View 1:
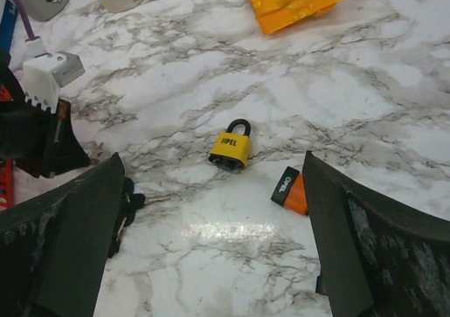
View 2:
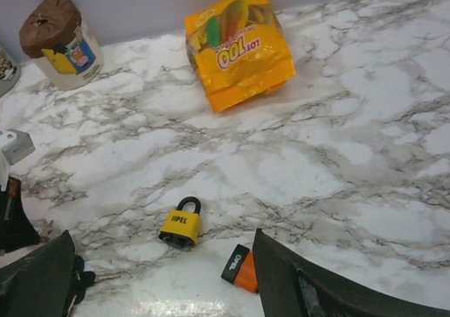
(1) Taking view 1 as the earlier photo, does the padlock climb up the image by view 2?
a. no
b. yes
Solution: a
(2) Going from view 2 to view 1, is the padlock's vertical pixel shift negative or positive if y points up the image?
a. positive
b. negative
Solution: a
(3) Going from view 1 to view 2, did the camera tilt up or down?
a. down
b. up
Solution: b
